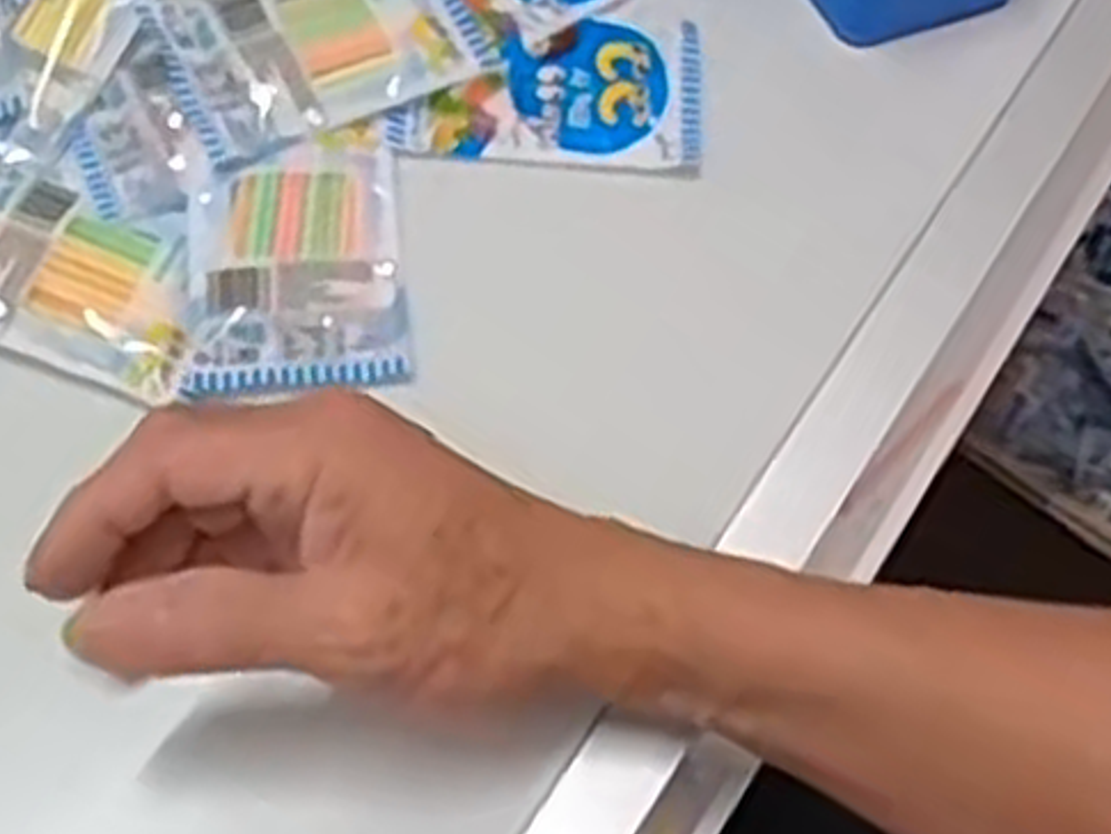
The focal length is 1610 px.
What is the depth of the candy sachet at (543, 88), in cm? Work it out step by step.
Edge pixels: (387, 120), (704, 130)
Actual size ~ 10.5 cm
Size in the image = sqrt((704 - 387)**2 + (130 - 120)**2) = 317 px
Distance from the camera = focal length * actual size / size in the image = 1610 * 10.5 / 317 = 53.3 cm
